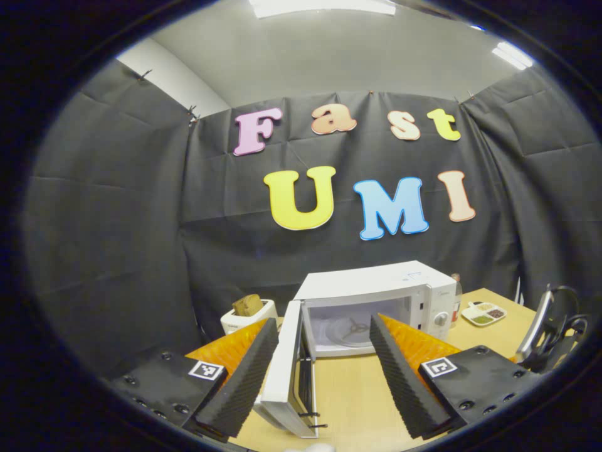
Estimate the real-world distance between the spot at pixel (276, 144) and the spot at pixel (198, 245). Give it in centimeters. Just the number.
74.0
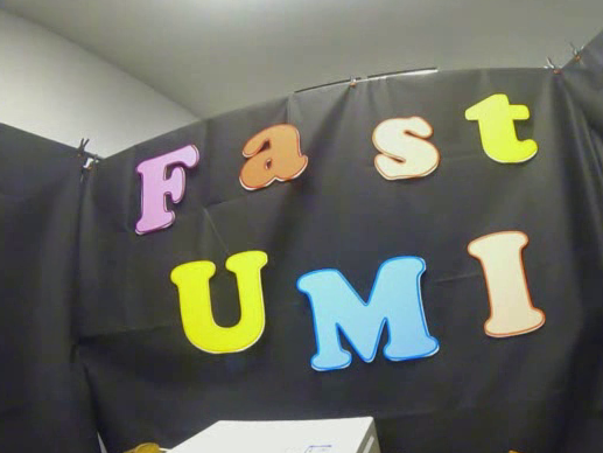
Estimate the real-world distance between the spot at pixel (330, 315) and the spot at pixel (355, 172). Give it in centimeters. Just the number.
46.9
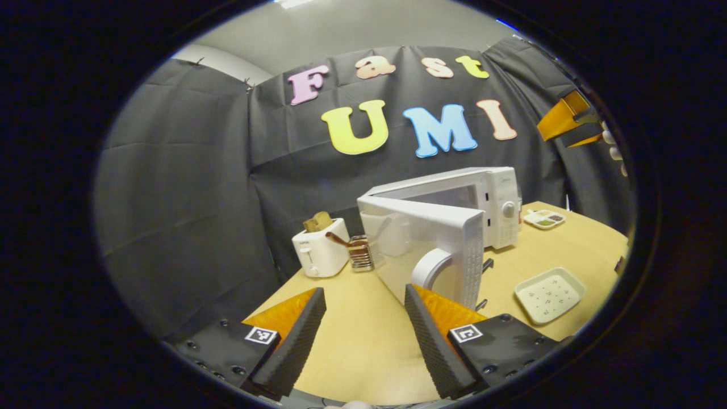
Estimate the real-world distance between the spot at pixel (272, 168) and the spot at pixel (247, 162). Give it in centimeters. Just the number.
17.7
